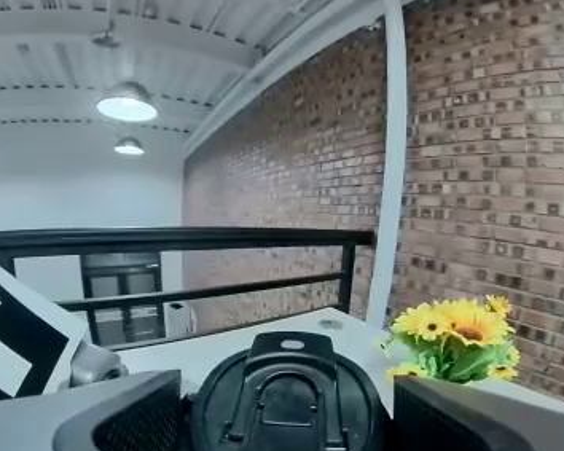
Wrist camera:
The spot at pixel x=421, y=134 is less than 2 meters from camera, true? yes
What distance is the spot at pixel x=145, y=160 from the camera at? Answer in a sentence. The distance from the camera to the spot at pixel x=145, y=160 comes out to 4.42 meters.
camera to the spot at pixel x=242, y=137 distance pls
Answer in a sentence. In this image, the depth of the spot at pixel x=242, y=137 is roughly 2.65 meters.
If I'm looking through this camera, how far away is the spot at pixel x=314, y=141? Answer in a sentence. The depth at the spot at pixel x=314, y=141 is 1.69 meters.
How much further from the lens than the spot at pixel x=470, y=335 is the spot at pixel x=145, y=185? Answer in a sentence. Relative to the spot at pixel x=470, y=335, the spot at pixel x=145, y=185 is further back by 4.25 meters.
